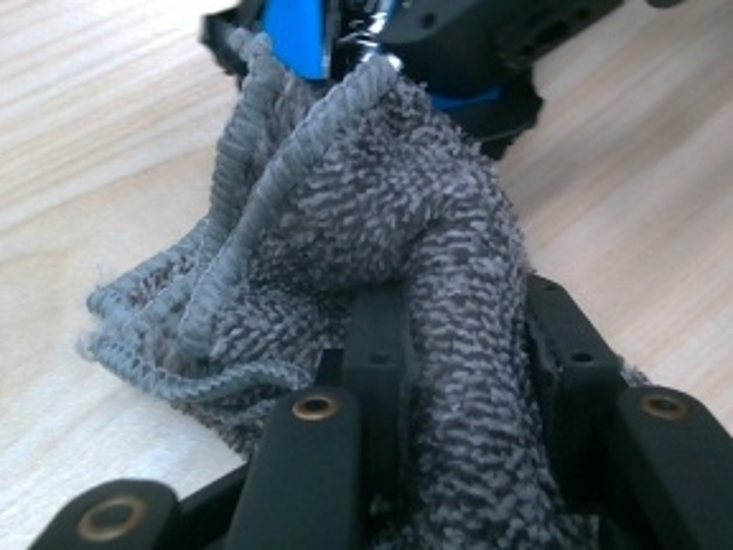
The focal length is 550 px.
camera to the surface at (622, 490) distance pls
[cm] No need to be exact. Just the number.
6
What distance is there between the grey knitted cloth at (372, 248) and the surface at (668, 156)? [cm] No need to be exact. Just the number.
11
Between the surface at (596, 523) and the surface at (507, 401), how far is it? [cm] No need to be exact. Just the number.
2
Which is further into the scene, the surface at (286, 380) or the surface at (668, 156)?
surface at (668, 156)
